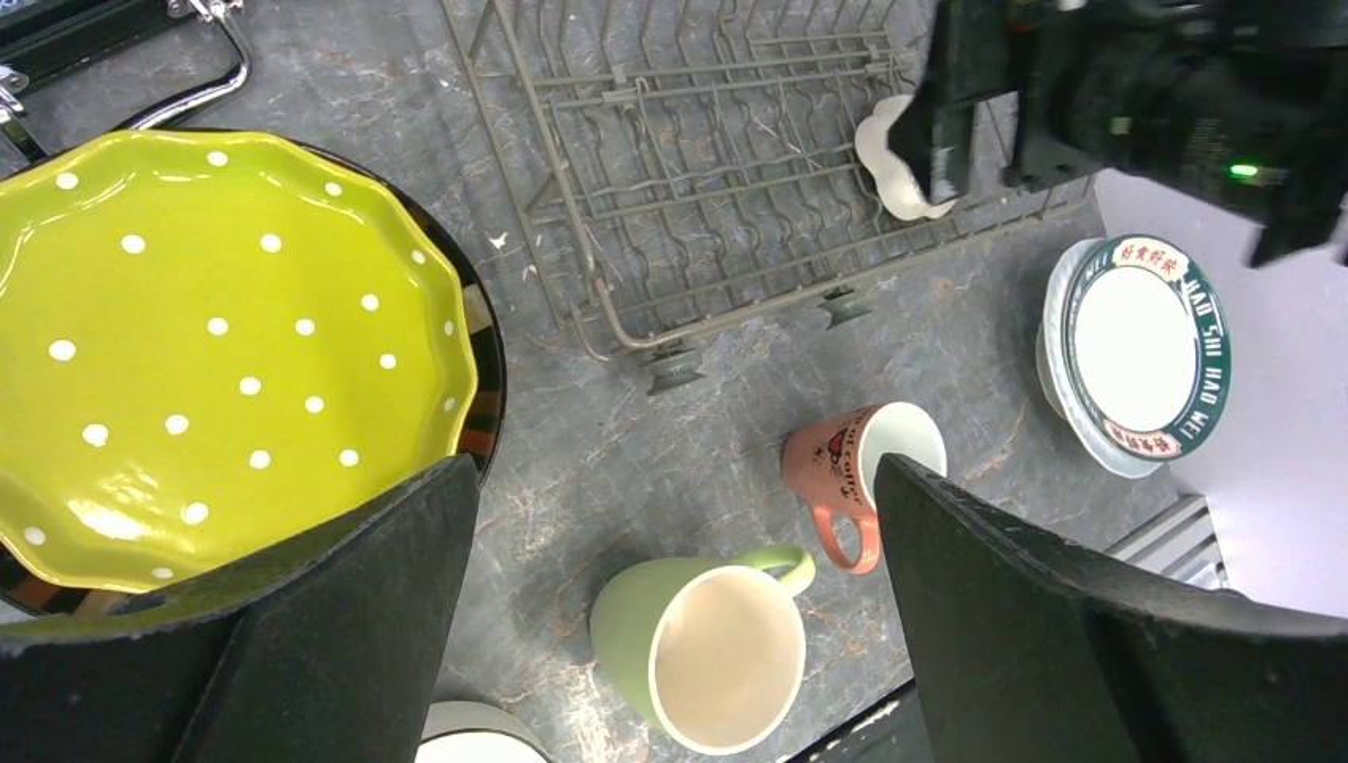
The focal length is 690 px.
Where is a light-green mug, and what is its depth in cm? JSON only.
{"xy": [695, 619], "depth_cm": 38.2}
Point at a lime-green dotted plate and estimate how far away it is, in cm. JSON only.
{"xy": [240, 374], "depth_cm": 29.3}
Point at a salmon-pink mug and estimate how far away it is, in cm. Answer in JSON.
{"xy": [835, 449], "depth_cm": 39.1}
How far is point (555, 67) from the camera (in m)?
0.41
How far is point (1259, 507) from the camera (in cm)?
66.4
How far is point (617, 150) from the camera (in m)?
0.42
